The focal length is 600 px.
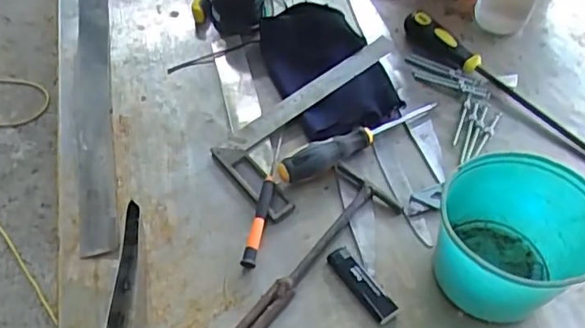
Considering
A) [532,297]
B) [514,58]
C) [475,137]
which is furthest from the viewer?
[514,58]

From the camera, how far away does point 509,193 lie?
564 millimetres

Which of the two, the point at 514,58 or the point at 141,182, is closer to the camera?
the point at 141,182

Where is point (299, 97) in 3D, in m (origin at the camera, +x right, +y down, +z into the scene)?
(0.008, -0.075, 0.684)

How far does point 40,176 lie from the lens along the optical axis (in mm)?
1450

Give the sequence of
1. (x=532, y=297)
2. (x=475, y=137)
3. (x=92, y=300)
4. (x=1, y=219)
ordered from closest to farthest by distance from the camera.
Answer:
(x=532, y=297)
(x=92, y=300)
(x=475, y=137)
(x=1, y=219)

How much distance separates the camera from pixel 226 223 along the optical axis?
1.955 feet

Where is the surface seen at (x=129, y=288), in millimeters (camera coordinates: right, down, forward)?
(-150, 115, 550)

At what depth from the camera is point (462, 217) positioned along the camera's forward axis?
0.590m

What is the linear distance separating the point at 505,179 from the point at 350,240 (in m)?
0.153

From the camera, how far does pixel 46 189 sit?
4.751 ft

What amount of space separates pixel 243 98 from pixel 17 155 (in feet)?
3.433

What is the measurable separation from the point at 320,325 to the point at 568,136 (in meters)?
0.372

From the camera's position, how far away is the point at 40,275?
1.348m

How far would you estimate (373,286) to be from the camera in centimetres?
56.1

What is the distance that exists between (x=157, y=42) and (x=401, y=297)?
0.441 metres

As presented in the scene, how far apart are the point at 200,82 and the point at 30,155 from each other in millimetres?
976

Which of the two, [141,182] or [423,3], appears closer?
[141,182]

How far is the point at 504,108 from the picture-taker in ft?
2.308

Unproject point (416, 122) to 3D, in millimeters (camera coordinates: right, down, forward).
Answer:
(139, -46, 684)

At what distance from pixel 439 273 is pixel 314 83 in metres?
0.260

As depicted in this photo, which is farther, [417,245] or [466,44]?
[466,44]

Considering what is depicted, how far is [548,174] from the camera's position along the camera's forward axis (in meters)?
0.536
